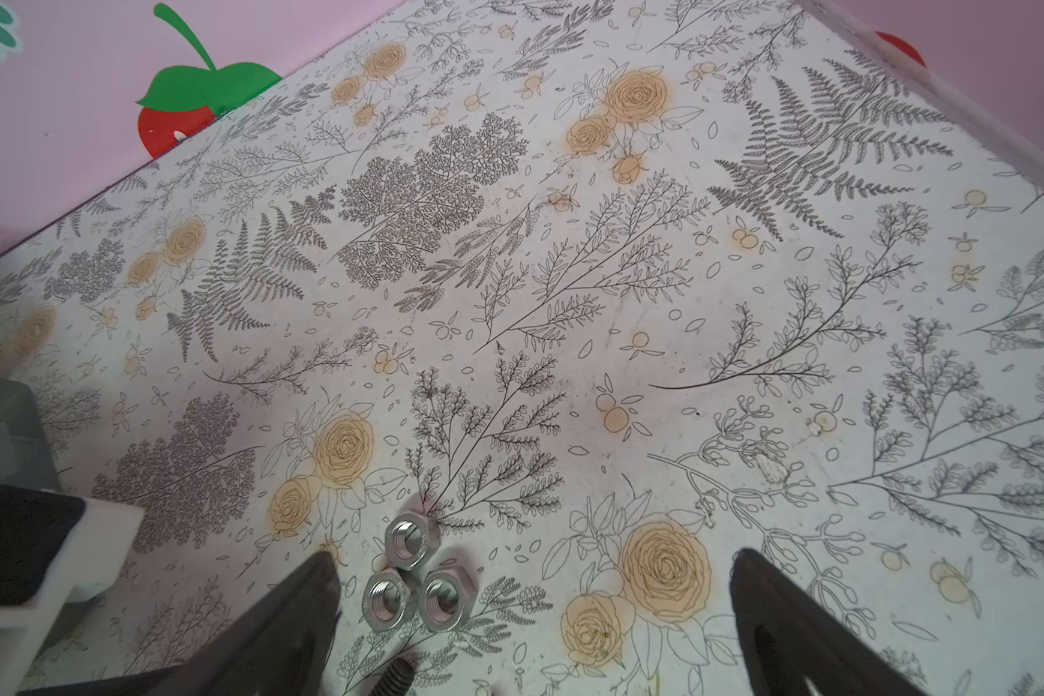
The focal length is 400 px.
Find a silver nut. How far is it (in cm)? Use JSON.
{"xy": [447, 596], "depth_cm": 19.6}
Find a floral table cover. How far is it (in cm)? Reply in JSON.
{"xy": [591, 278], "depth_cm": 23.8}
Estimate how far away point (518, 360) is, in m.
0.232
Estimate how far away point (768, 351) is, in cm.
20.3
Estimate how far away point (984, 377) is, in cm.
17.9
